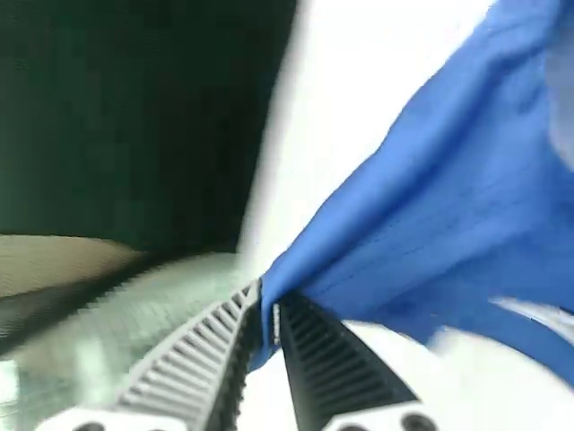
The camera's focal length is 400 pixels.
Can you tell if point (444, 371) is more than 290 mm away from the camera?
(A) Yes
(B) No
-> B
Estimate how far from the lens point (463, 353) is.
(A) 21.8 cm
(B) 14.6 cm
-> A
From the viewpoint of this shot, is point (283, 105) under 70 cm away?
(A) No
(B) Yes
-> B
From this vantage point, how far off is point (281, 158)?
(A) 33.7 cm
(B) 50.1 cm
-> A
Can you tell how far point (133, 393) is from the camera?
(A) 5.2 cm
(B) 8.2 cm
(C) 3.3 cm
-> B
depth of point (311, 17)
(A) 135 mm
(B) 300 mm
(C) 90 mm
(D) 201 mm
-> B
